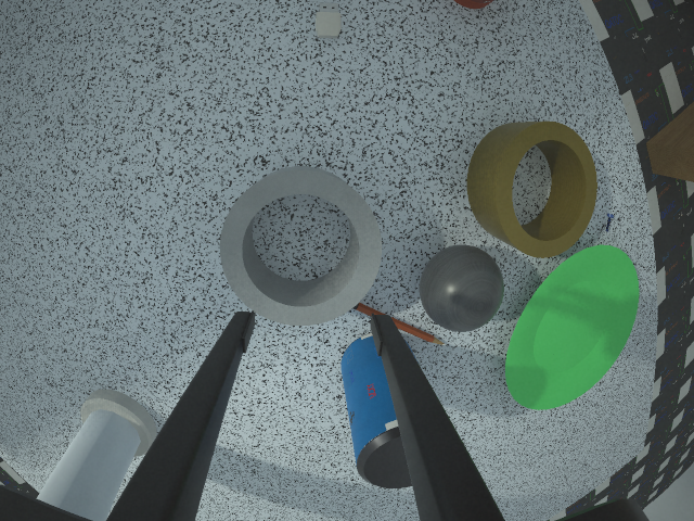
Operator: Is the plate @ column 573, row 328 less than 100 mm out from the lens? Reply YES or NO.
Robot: NO
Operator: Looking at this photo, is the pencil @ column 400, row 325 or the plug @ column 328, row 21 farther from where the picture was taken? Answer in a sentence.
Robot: Of the pencil @ column 400, row 325 and the plug @ column 328, row 21, the camera is farther from the pencil.
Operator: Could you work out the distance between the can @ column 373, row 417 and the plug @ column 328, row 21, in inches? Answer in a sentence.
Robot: The real-world distance between the can @ column 373, row 417 and the plug @ column 328, row 21 is approximately 10.7 in.
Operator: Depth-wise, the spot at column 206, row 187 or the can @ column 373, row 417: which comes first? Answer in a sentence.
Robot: Out of the spot at column 206, row 187 and the can @ column 373, row 417, closest to the camera is the can @ column 373, row 417.
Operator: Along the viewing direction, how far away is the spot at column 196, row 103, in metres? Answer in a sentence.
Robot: The spot at column 196, row 103 appears at a camera distance of 0.230 m.
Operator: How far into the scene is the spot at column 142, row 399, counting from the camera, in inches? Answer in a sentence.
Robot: The spot at column 142, row 399 lies at roughly 12.0 in from the camera.
